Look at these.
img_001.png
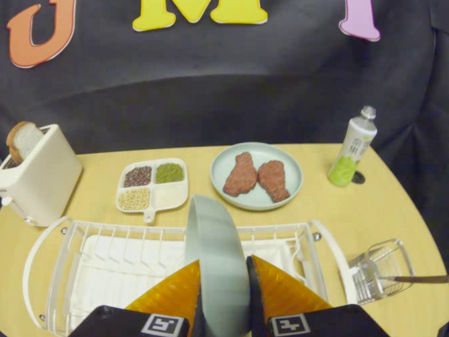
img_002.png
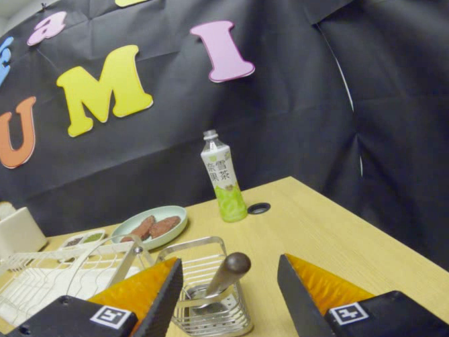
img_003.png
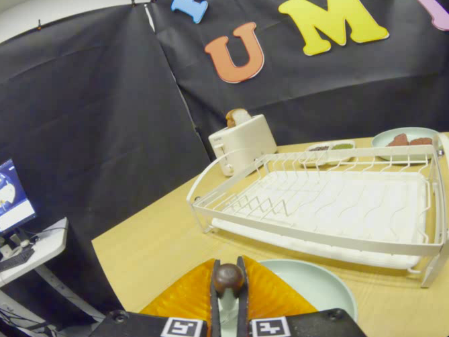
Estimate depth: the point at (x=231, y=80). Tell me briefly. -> Depth: 96.5 cm.
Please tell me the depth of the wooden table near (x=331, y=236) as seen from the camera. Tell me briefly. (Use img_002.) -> Roughly 27.8 cm.
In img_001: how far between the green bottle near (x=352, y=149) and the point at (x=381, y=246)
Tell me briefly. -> It comes to 23.1 cm.
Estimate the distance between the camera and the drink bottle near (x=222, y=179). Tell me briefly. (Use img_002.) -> Close to 41.8 cm.
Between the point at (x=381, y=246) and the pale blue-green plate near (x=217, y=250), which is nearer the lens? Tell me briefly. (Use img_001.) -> The closer one is the pale blue-green plate near (x=217, y=250).
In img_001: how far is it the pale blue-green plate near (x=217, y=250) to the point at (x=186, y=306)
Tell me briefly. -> Around 4.3 cm, point to point.
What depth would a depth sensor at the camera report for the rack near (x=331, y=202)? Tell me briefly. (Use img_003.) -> Close to 34.2 cm.
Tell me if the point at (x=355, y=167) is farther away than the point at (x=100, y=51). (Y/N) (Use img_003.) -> N
